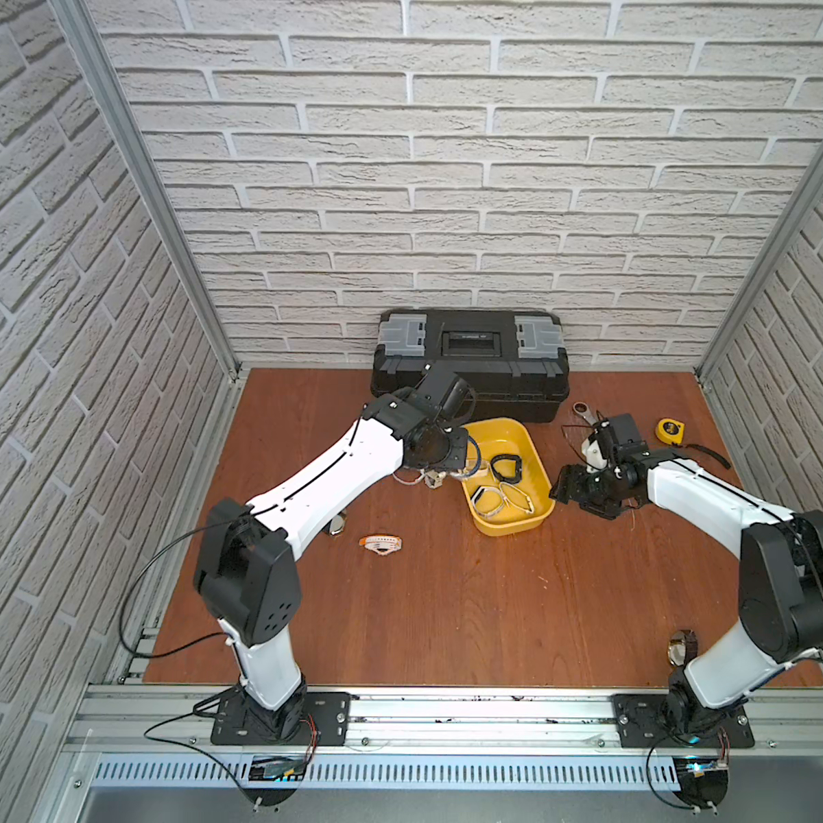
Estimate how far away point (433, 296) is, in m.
1.119
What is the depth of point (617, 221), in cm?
98.0
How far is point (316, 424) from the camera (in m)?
1.130
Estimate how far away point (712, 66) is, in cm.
77.4
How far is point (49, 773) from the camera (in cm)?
70.7
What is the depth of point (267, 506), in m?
0.485
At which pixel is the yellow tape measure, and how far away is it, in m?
(672, 432), 1.085 m
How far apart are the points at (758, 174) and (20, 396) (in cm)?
122.1
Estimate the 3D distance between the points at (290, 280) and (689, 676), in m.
1.016
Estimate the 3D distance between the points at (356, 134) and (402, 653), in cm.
88.0
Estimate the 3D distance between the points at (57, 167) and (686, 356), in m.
1.294
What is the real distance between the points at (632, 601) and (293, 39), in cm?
106.0
